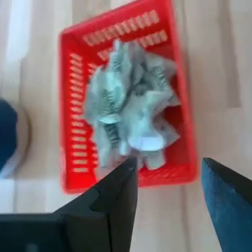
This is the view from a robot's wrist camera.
How far does the hand need to go straight ahead to be even with the pale green wrappers located at (126, 98)? Write numbers in words.
Four inches

Looking at the gripper, is the pale green wrappers located at (126, 98) off to its left or its right?
Left

